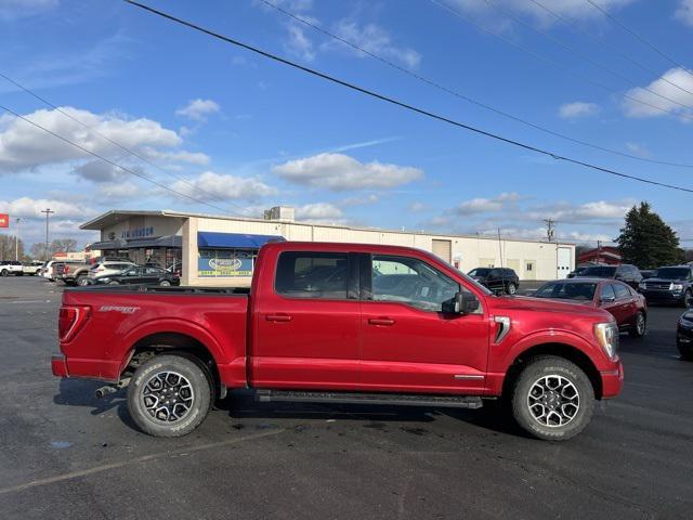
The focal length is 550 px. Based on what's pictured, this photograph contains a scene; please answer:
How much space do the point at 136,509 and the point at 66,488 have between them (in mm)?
746

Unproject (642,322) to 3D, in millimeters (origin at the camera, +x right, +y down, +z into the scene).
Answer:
(7316, 1538, 13570)

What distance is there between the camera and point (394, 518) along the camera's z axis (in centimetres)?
371

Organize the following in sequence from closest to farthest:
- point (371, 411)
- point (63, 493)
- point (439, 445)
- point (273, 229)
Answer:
1. point (63, 493)
2. point (439, 445)
3. point (371, 411)
4. point (273, 229)

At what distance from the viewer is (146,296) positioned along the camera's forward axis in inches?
215

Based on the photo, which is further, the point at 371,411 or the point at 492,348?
the point at 371,411

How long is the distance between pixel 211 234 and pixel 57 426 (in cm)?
3556

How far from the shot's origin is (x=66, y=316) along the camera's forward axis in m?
5.41

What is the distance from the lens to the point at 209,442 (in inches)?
206

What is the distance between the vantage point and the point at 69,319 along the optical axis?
5398 mm

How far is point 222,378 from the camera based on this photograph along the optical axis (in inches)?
213

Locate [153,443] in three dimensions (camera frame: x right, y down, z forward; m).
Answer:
(-1.83, 1.74, 5.20)

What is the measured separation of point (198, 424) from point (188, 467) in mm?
810

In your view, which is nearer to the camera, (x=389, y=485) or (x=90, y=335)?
(x=389, y=485)

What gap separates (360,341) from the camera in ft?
17.2

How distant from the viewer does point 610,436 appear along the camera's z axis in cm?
557

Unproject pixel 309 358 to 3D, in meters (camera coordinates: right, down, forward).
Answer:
(-0.36, 0.94, 5.29)

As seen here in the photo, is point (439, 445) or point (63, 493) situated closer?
point (63, 493)

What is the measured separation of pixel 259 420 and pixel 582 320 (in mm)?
3490

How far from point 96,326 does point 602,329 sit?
497 cm

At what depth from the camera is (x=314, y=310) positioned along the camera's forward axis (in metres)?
5.29

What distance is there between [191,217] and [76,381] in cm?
3321

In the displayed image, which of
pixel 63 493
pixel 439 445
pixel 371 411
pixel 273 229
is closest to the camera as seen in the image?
pixel 63 493
